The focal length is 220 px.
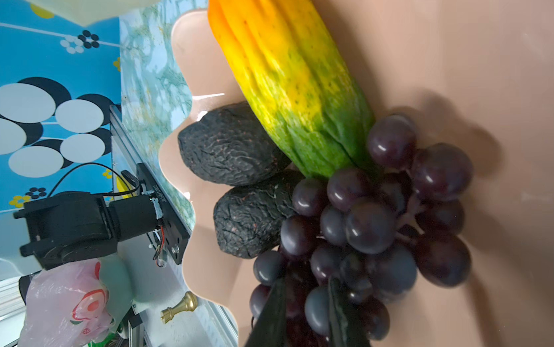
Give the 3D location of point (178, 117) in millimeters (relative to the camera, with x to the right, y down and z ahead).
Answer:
(-134, -74, 327)

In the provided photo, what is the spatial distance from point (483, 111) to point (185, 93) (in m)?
0.310

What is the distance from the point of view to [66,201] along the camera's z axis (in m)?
0.345

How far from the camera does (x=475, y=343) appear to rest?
0.081 m

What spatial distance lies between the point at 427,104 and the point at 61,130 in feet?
2.351

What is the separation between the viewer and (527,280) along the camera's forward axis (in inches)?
2.62

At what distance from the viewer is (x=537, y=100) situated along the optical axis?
5.2 centimetres

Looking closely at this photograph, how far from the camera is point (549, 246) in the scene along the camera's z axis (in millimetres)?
60

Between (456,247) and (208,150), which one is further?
(208,150)

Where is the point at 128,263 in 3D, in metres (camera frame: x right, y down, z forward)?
(-0.427, 0.245, 0.721)

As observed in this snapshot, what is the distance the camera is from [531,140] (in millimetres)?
56

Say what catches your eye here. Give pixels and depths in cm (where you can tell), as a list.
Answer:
- grapes (369,225)
- pink dish (520,108): 5.5 cm

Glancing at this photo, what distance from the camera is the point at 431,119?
0.077 metres

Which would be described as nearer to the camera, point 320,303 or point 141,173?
point 320,303

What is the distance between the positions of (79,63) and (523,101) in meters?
0.684

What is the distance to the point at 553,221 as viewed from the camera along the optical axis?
0.190 ft

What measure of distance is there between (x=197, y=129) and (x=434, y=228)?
13.1cm

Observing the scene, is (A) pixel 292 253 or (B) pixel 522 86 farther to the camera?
(A) pixel 292 253
